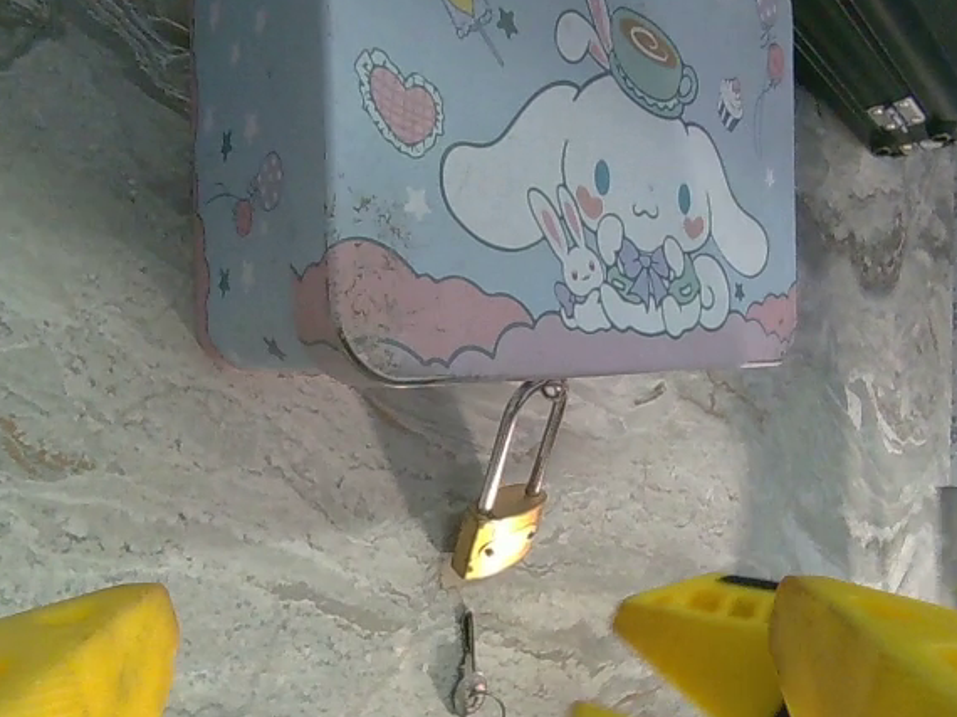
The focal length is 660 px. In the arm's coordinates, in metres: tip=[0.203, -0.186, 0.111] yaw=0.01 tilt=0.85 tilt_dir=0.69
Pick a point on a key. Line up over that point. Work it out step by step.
Key: at (469, 670)
Spot straight below the gripper: (212, 518)
Gap right in the picture ≈ 0.088 m
Gap up in the picture ≈ -0.062 m
Picture right, in the arm's axes = (cos(yaw), sin(yaw)) = (cos(0.01), sin(0.01)) = (1.000, 0.010)
Picture up, in the arm's axes = (-sin(yaw), cos(yaw)) = (-0.010, 1.000)
Move = gap right × picture right + gap up × picture up = 0.088 × (1.000, 0.010) + (-0.062) × (-0.010, 1.000) = (0.089, -0.061) m
Goal = tip + move = (0.203, -0.186) + (0.089, -0.061) = (0.292, -0.247) m
Length of the move = √(0.089² + (-0.061)²) = 0.108 m
Lined up before moving (within 0.02 m)? 0.108 ≥ 0.02, so no
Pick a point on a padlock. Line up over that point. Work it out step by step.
Padlock: at (497, 536)
Spot straight below the gripper: (212, 518)
Gap right in the picture ≈ 0.083 m
Gap up in the picture ≈ -0.013 m
Picture right, in the arm's axes = (cos(yaw), sin(yaw)) = (cos(0.01), sin(0.01)) = (1.000, 0.010)
Picture up, in the arm's axes = (-sin(yaw), cos(yaw)) = (-0.010, 1.000)
Move = gap right × picture right + gap up × picture up = 0.083 × (1.000, 0.010) + (-0.013) × (-0.010, 1.000) = (0.083, -0.012) m
Goal = tip + move = (0.203, -0.186) + (0.083, -0.012) = (0.286, -0.198) m
Length of the move = √(0.083² + (-0.012)²) = 0.084 m
Lined up before moving (within 0.02 m)? 0.084 ≥ 0.02, so no
